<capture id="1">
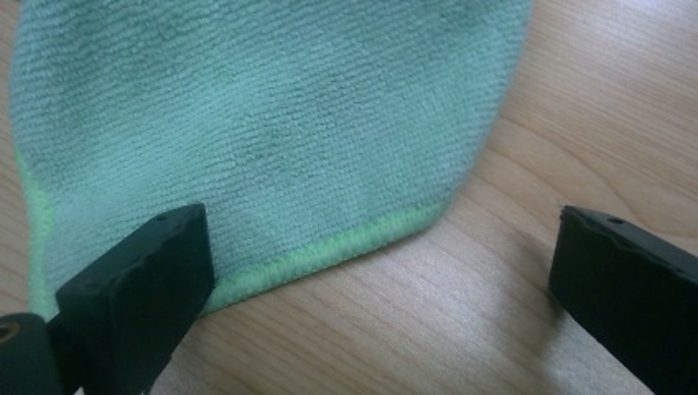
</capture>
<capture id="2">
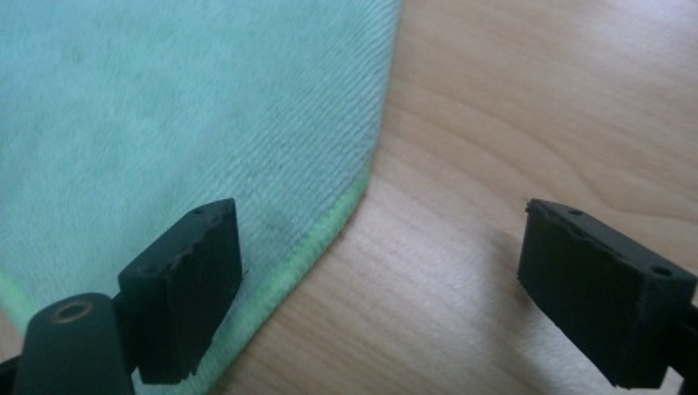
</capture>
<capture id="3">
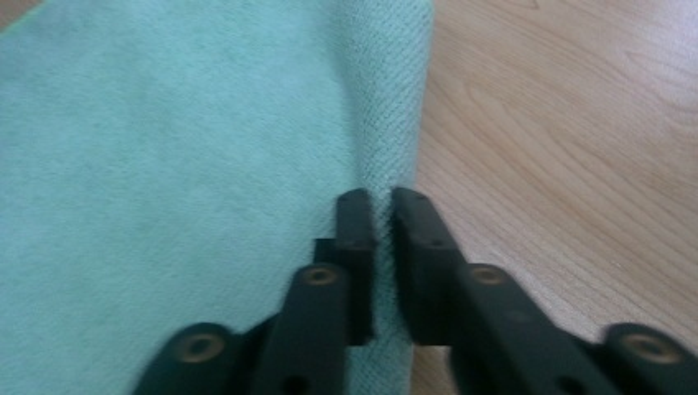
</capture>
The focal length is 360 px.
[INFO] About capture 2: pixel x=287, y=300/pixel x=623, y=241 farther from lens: pixel x=287, y=300
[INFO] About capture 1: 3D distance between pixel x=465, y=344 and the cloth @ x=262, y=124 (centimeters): 8
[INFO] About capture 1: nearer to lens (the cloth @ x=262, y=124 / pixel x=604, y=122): cloth @ x=262, y=124
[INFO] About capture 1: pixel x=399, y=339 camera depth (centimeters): 9
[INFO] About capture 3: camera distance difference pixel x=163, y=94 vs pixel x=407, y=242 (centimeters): 5
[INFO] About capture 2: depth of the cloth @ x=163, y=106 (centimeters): 12
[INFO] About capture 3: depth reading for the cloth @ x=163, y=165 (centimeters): 12
